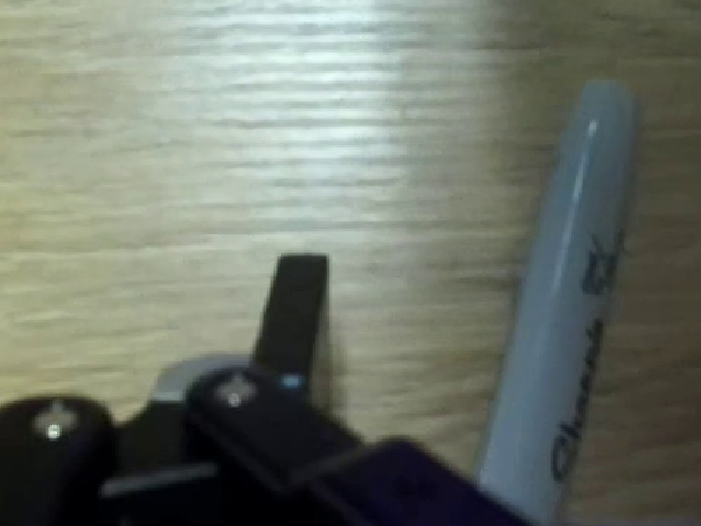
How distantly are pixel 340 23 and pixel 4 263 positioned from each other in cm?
7.6

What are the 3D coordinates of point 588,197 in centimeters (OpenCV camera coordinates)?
(4.2, -1.2, 18.1)

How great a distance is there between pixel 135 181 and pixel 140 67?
22 millimetres

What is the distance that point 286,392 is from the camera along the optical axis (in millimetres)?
117

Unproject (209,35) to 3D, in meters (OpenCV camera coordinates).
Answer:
(-0.027, -0.043, 0.193)

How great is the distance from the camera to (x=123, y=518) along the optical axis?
0.374 ft

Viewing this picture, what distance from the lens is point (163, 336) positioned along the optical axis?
18.6 cm

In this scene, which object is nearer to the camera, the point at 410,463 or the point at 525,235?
the point at 410,463

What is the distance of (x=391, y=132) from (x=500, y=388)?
0.05 metres

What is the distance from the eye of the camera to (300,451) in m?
0.10

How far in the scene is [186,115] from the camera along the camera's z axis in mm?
191

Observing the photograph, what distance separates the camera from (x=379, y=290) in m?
0.19

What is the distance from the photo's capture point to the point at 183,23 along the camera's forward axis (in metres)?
0.19

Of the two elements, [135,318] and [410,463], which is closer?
[410,463]

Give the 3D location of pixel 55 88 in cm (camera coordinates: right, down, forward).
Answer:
(-5.5, -3.3, 19.2)

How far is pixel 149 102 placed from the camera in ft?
0.63

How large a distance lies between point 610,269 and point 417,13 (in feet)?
0.20

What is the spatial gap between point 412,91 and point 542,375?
0.06 metres

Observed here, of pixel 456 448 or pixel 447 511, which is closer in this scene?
pixel 447 511

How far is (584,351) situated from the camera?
0.583 ft

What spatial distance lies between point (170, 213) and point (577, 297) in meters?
0.07
